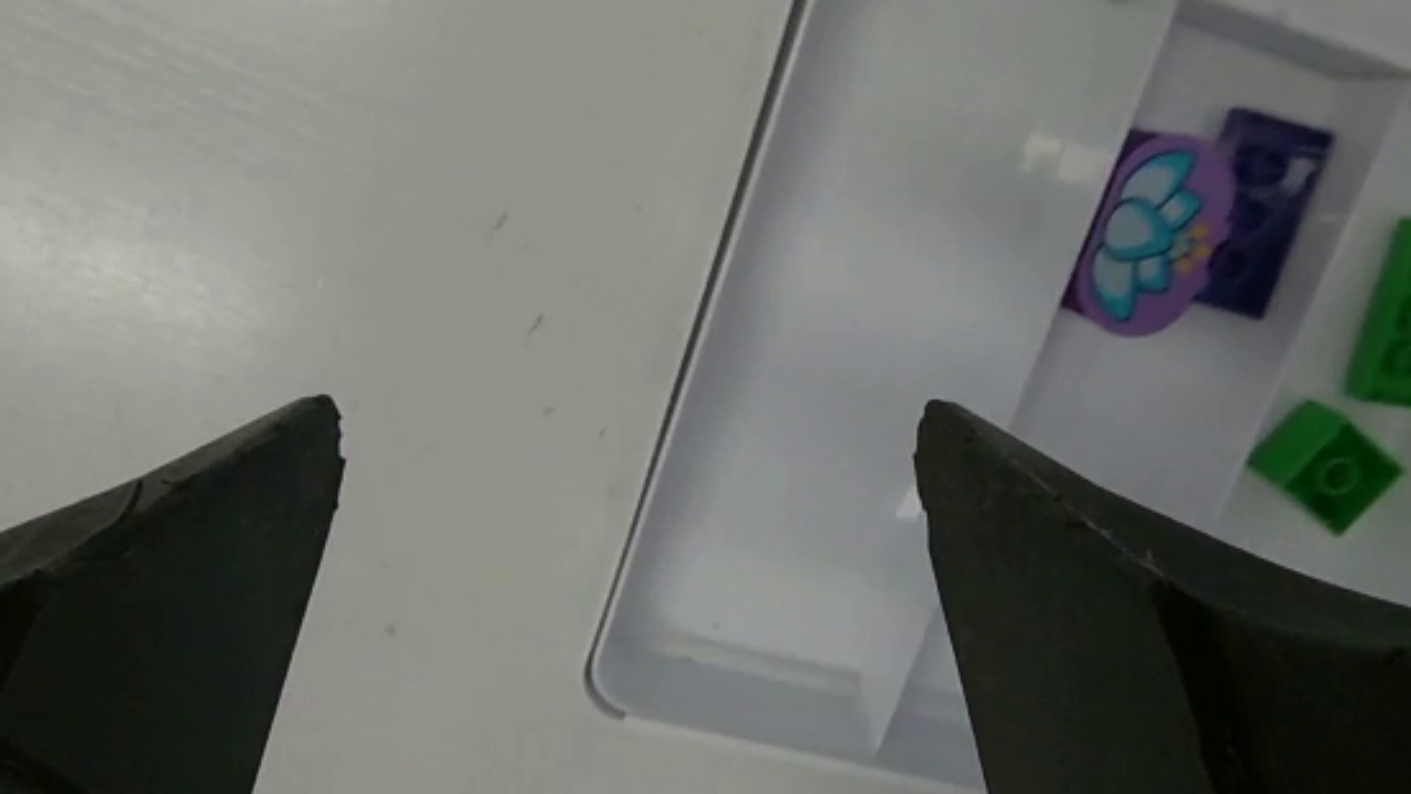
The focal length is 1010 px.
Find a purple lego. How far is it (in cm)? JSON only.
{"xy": [1281, 154], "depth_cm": 31.5}
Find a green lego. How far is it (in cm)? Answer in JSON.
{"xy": [1320, 457], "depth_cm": 33.6}
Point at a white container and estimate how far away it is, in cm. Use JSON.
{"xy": [974, 60], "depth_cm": 31.7}
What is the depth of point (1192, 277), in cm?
30.4
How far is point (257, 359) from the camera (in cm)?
32.9
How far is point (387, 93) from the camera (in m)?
0.311
